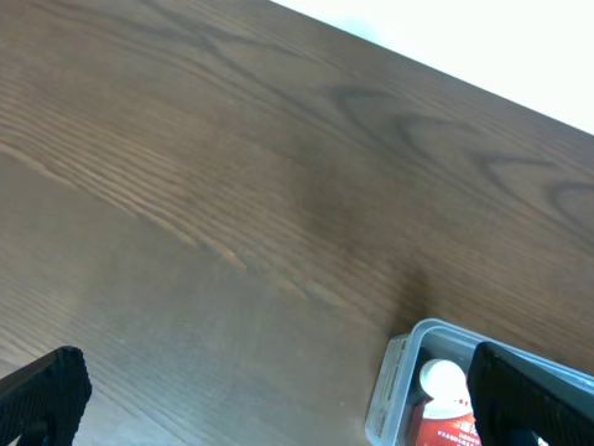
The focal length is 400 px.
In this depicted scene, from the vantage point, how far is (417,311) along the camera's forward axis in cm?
45.2

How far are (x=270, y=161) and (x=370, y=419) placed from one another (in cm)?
29.8

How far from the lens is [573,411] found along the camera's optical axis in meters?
0.066

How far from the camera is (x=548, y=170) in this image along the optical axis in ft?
1.717

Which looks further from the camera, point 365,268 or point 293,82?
point 293,82

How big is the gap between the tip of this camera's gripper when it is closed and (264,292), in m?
0.347

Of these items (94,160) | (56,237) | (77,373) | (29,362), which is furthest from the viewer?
(94,160)

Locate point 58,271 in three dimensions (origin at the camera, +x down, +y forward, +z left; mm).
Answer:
(53, 418, 259)

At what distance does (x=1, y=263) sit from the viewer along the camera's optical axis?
41.3cm

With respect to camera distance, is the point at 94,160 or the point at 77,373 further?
the point at 94,160

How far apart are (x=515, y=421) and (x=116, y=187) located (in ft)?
1.494

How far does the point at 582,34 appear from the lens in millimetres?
428

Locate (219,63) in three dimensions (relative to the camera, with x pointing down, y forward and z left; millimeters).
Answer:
(-207, 516, 101)

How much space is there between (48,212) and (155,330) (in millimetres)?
182

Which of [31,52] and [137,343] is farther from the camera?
[31,52]

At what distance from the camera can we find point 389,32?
0.526 metres

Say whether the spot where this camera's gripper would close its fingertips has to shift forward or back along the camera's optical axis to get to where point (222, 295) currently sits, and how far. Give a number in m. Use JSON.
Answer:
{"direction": "forward", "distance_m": 0.337}

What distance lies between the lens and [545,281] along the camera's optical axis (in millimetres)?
480

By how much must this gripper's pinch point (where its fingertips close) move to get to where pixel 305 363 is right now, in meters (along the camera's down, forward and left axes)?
(0.113, 0.327, -0.015)

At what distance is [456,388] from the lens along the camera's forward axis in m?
0.321

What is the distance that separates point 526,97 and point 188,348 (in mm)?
515

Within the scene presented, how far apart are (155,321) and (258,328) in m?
0.109

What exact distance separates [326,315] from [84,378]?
0.360 m

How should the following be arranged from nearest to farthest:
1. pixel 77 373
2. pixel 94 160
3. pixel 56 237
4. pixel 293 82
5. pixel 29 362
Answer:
pixel 77 373 → pixel 29 362 → pixel 56 237 → pixel 94 160 → pixel 293 82

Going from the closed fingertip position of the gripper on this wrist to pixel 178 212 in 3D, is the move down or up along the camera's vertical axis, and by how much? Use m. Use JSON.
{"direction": "up", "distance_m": 0.046}

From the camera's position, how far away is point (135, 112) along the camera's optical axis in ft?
1.583

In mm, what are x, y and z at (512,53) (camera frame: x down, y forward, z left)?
(-196, 480, -249)
